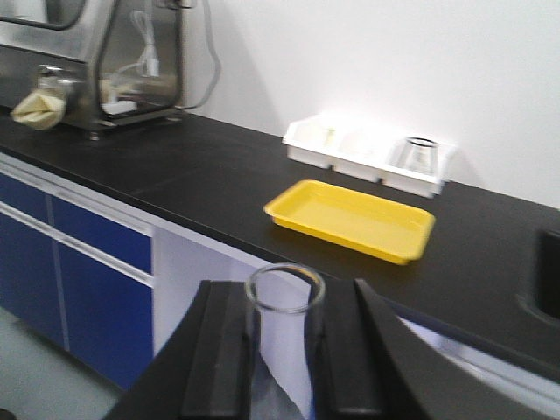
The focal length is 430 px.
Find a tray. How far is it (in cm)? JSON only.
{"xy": [389, 231], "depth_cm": 97.9}
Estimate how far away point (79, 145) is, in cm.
128.5
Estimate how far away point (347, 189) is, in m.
1.202
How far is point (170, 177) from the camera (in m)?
1.142
